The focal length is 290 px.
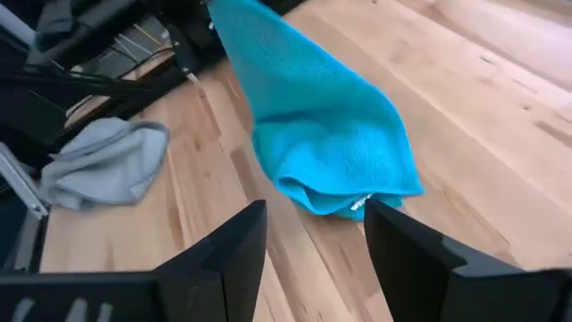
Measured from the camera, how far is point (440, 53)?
0.334 m

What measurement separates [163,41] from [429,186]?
63.0 cm

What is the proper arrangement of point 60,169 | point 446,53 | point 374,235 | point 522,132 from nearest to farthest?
point 374,235 < point 522,132 < point 446,53 < point 60,169

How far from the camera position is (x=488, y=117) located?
27.3 cm

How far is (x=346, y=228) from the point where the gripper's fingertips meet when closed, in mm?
171

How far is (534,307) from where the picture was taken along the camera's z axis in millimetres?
41

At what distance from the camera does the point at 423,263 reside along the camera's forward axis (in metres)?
0.067

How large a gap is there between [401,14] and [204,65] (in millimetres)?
325

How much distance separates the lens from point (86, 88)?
1.533 feet

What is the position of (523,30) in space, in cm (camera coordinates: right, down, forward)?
(24.8, -14.1, 30.8)

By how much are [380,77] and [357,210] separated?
17.7 centimetres

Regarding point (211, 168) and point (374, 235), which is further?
point (211, 168)

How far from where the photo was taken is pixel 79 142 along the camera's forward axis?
438mm

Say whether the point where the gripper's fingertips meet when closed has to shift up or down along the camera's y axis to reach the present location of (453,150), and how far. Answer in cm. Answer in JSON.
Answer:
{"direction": "up", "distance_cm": 2.9}

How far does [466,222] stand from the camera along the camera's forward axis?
0.235 metres

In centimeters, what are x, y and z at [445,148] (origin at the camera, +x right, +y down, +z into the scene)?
(14.5, -1.2, 27.3)

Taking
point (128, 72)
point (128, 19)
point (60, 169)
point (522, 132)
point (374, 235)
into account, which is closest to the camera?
point (374, 235)

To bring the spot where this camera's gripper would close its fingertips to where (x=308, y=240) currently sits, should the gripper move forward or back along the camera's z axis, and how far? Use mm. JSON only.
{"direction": "forward", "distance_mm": 168}

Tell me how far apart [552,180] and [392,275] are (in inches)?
9.06

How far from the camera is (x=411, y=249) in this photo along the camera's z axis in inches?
2.84

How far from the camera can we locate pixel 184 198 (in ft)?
1.203

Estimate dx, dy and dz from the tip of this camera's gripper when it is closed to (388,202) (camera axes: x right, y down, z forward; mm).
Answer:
(76, 18, 150)

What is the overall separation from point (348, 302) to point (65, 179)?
1.385 ft

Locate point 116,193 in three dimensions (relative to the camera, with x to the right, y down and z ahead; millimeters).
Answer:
(-247, 45, 404)

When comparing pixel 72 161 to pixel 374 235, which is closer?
pixel 374 235

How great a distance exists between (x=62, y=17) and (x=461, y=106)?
92.8 cm
